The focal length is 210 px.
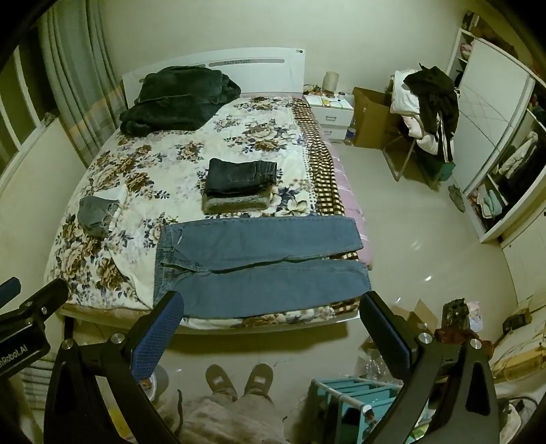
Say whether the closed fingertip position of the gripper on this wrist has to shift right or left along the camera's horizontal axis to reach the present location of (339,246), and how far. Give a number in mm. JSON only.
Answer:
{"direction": "right", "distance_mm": 269}

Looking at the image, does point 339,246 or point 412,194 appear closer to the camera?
point 339,246

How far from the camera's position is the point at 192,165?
101.0 centimetres

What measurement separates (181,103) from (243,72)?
695 millimetres

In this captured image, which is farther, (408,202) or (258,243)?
(408,202)

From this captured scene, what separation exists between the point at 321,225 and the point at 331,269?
0.190 meters

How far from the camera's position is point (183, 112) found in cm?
116.7

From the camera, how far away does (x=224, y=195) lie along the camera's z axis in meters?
0.841

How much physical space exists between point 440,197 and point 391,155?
28.56 inches

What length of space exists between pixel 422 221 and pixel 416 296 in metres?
0.742

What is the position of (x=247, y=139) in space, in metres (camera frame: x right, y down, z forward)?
(-0.159, -0.547, 1.154)

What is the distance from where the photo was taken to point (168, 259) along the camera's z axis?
73.9cm

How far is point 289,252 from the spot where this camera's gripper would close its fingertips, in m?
0.669

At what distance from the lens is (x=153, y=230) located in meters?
0.793

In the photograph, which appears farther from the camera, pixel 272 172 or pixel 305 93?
pixel 305 93

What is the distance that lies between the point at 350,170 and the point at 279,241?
1354 mm

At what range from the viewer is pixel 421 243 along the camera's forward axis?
4.623 feet

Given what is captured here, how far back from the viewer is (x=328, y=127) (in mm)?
1814

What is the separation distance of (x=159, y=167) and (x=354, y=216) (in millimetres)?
1063

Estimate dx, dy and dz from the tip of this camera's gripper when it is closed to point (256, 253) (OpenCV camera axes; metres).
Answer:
(-0.069, 0.048, 0.655)

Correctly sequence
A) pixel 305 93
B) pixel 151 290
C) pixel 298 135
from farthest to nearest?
1. pixel 305 93
2. pixel 298 135
3. pixel 151 290

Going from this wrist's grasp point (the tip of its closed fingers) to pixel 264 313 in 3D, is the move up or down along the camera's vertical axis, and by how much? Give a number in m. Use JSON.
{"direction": "down", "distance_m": 0.251}

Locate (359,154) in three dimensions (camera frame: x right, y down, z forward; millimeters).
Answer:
(893, -801, 1941)

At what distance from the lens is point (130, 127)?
108.9cm

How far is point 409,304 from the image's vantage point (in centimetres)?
114.4

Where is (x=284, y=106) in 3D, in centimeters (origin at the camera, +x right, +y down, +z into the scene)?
(8.5, -99.0, 143.0)

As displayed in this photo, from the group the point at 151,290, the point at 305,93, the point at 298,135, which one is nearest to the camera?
the point at 151,290
